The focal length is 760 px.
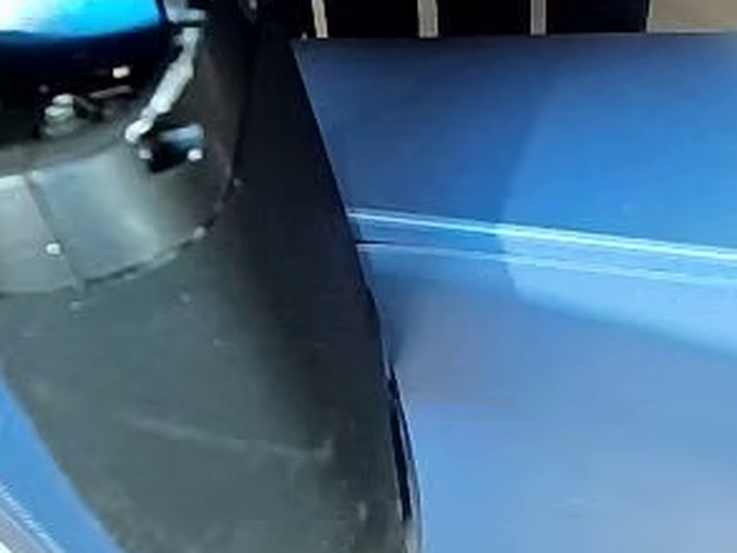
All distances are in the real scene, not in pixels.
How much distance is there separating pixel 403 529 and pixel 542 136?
4.8 centimetres

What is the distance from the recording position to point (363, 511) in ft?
0.267

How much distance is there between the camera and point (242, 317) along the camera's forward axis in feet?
0.202

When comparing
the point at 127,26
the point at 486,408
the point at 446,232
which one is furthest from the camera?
the point at 486,408

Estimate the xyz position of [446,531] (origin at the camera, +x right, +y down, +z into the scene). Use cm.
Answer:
(1.4, 4.5, 14.3)

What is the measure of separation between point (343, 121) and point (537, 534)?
3.51 inches

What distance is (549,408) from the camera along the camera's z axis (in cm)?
10.8

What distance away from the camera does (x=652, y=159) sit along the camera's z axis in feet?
0.290

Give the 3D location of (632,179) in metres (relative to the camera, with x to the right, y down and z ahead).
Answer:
(0.031, -0.011, 0.087)

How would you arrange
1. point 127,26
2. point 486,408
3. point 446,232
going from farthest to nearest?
point 486,408 > point 446,232 > point 127,26

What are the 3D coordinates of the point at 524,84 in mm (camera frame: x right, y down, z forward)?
(20, -25, 95)

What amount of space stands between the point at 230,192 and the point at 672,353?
0.065m

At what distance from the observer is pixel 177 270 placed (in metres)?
0.057

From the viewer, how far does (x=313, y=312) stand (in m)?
0.068

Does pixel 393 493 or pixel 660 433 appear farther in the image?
pixel 660 433

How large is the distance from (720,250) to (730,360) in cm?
2.1

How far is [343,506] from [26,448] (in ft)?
0.226

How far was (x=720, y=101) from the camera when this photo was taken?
93 mm

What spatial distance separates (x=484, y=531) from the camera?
143mm

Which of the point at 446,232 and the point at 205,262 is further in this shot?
the point at 446,232

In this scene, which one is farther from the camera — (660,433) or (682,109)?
(660,433)

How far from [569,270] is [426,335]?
0.066ft

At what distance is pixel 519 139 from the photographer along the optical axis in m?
0.090
